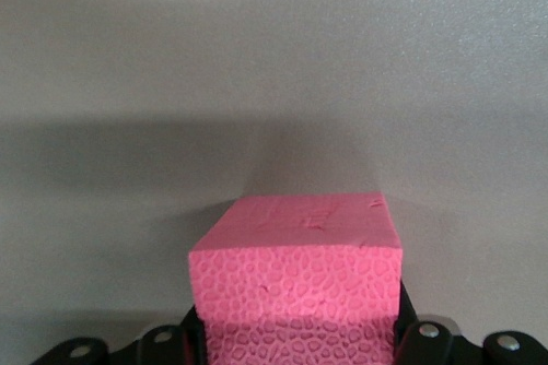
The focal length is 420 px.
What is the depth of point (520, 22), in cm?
16.7
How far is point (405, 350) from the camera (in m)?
0.103
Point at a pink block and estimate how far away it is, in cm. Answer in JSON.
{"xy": [294, 272], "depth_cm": 11.8}
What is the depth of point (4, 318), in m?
0.189
